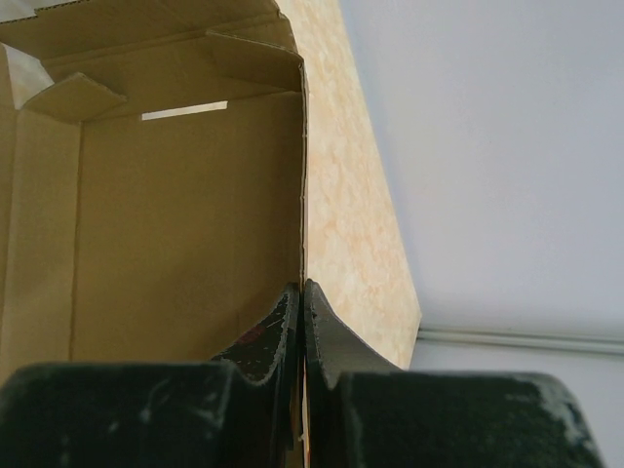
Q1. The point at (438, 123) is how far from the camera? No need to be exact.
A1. 57cm

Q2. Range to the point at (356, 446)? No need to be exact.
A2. 3cm

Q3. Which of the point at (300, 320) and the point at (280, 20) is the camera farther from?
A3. The point at (280, 20)

